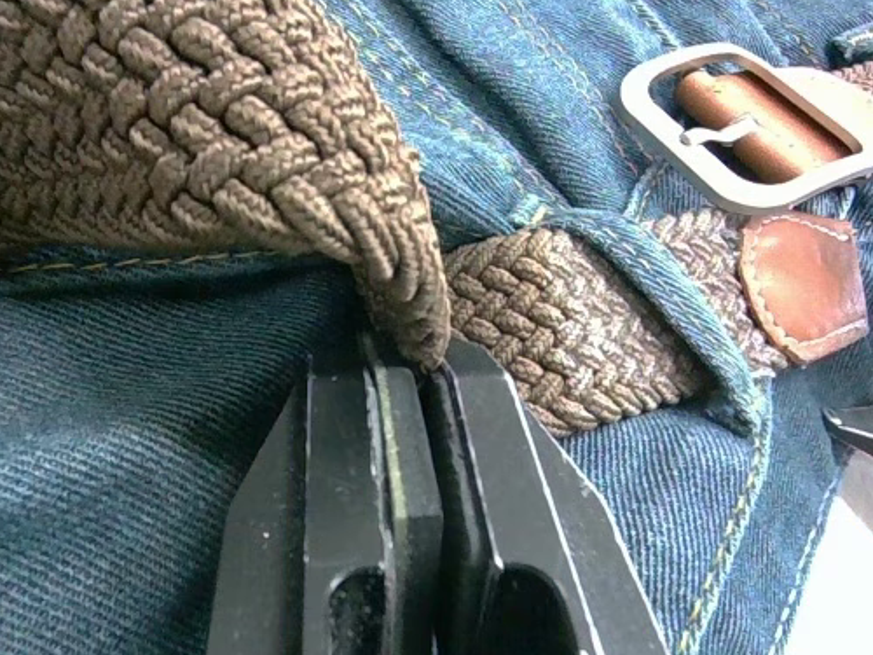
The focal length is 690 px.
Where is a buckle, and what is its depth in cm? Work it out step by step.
Position in the image: (660, 133)
Opposite edges: (634, 69), (832, 187)
Span in the image = √((832 - 634)² + (187 - 69)²) = 230 px
Physical span ≈ 4.4 cm
Distance = focal length · physical span / span in the image = 690 · 4.4 / 230 = 13.2 cm
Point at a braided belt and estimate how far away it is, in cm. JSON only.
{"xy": [96, 81], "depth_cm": 6.9}
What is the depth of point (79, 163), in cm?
7.5
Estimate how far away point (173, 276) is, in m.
0.090
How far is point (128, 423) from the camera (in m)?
0.082
